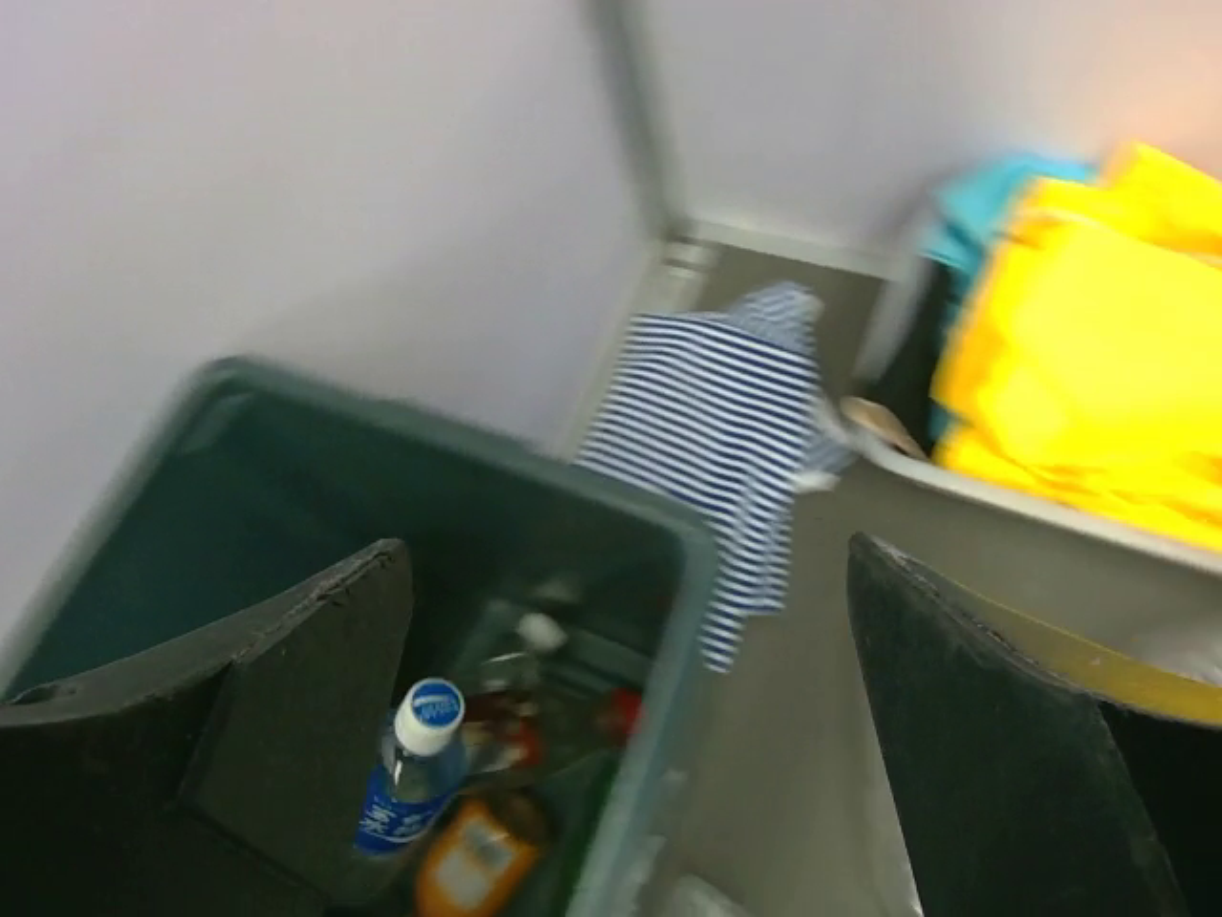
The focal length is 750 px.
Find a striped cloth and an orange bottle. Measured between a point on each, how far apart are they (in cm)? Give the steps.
Striped cloth: at (716, 430), depth ≈ 64.3 cm
Orange bottle: at (468, 860), depth ≈ 48.2 cm
Difference across the image ≈ 33.9 cm
Depth difference = 64.3 - 48.2 = 16.1 cm
Straight-line distance = sqrt(difference across the image^2 + depth difference^2) = sqrt(33.9^2 + 16.1^2) = 37.5 cm
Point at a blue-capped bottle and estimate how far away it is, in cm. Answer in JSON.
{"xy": [409, 765], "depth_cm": 43.9}
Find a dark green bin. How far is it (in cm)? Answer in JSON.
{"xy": [478, 451], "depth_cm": 29.9}
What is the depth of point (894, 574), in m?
0.121
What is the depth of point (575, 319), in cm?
67.6
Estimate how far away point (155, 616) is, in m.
0.358
